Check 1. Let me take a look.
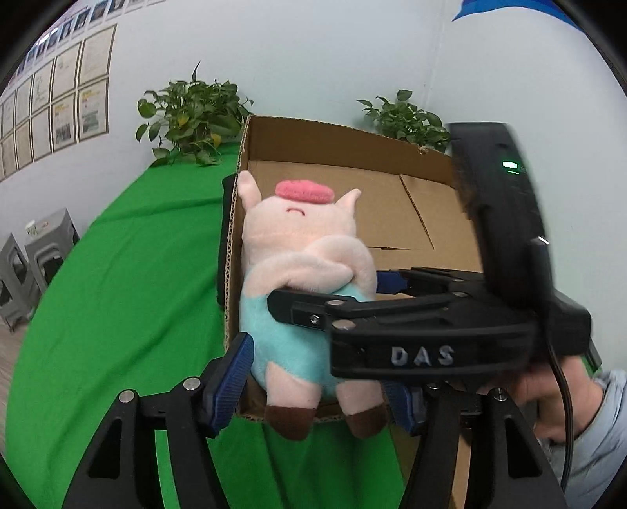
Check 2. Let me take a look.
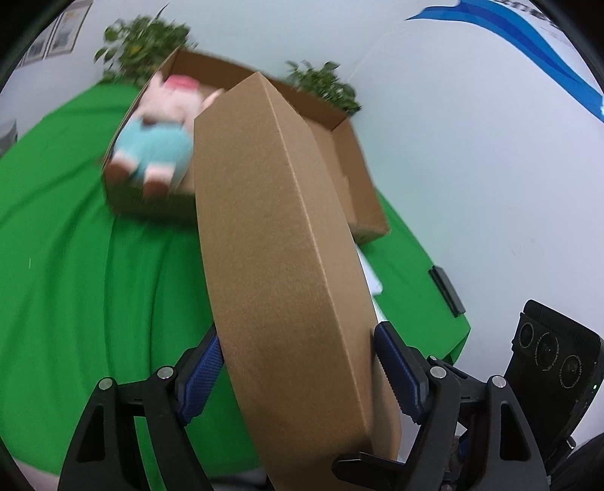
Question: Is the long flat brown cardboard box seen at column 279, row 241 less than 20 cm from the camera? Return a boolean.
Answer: true

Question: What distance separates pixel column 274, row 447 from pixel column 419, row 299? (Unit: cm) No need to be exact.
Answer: Approximately 47 cm.

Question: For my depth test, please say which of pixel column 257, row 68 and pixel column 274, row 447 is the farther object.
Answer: Pixel column 257, row 68.

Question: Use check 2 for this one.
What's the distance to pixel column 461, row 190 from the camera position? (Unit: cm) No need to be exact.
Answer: Estimated at 65 cm.

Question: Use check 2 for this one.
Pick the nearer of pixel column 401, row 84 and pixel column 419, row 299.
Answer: That's pixel column 419, row 299.

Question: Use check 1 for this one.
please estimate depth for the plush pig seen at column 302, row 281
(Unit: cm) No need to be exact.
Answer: Its depth is about 12 cm.

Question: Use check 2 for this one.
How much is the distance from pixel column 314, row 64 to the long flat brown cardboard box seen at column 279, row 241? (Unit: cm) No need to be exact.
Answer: ~144 cm

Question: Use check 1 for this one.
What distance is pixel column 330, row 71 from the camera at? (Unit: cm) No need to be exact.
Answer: Pixel column 330, row 71 sits about 81 cm away.

